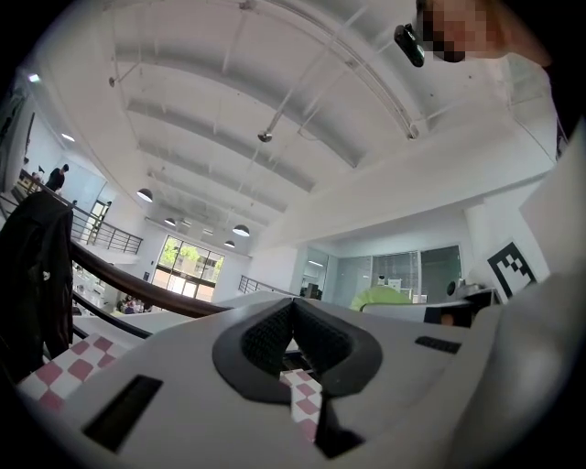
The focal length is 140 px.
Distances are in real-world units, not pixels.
point (182, 126) distance from point (350, 278) ... 653cm
point (217, 187) observed depth ... 460cm
depth separation point (340, 109) to point (222, 145) ... 109cm
depth of point (182, 126) ... 233cm
point (352, 136) distance to camera ... 216cm
distance from point (352, 136) to point (222, 145) ... 295cm
range to point (350, 278) ... 433cm
point (298, 196) z distance from camera ... 451cm
